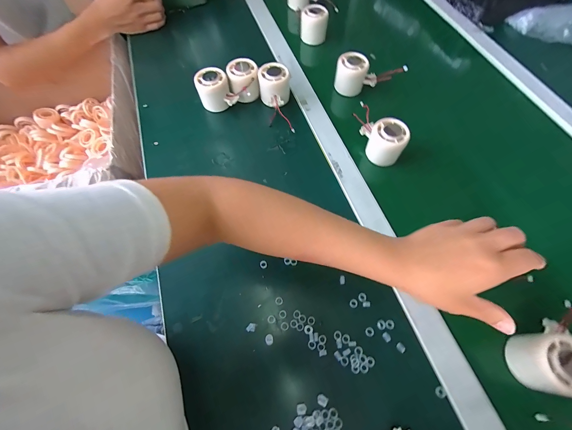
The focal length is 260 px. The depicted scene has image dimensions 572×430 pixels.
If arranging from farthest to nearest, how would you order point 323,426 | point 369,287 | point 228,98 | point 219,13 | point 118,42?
1. point 219,13
2. point 118,42
3. point 228,98
4. point 369,287
5. point 323,426

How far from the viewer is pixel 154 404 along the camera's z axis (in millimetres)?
195

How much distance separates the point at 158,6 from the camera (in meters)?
0.561

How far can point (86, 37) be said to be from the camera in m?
0.566

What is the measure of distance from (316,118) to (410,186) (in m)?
0.306

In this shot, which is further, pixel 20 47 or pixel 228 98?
pixel 20 47

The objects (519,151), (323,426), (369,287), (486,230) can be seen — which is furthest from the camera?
(519,151)

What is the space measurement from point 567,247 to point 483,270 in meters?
0.473

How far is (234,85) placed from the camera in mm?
459

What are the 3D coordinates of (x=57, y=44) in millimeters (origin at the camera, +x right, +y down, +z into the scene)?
(-501, -373, 561)

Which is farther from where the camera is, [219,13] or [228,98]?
[219,13]

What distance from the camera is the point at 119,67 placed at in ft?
1.879

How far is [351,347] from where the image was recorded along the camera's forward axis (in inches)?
12.35

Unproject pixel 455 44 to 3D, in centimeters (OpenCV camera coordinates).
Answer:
(45.0, -45.2, 67.9)

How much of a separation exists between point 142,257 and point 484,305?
11.54 inches

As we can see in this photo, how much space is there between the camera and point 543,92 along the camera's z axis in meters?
0.518

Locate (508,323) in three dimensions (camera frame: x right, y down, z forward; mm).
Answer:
(202, 98, 232)

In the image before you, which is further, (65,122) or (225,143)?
(65,122)

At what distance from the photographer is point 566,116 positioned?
503 mm

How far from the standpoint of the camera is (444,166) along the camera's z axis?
59.0 cm

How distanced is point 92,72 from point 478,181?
38.07 inches

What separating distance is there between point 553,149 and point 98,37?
0.999 meters

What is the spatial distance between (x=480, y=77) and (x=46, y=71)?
967 millimetres
